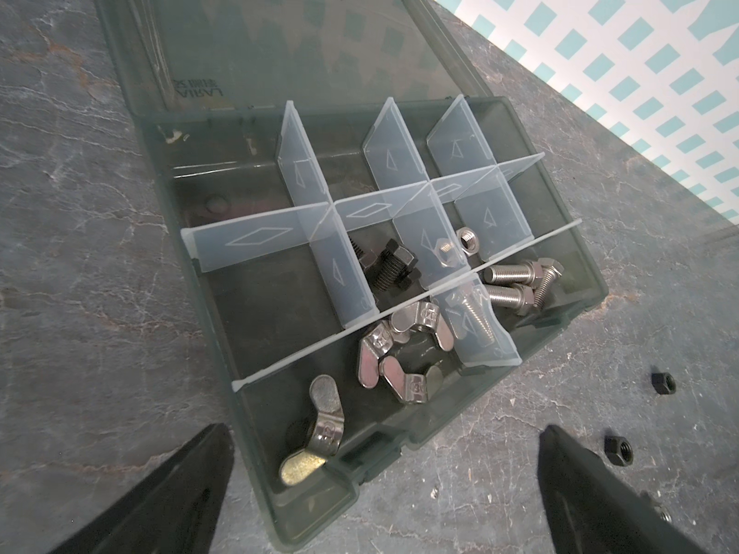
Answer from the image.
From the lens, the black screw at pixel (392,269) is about 0.214 metres away.
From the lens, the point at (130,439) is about 0.156 metres away.
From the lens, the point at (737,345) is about 0.440 metres away.
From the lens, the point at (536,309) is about 0.271 metres away.
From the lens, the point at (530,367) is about 0.268 metres away.
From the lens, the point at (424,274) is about 0.235 metres away.
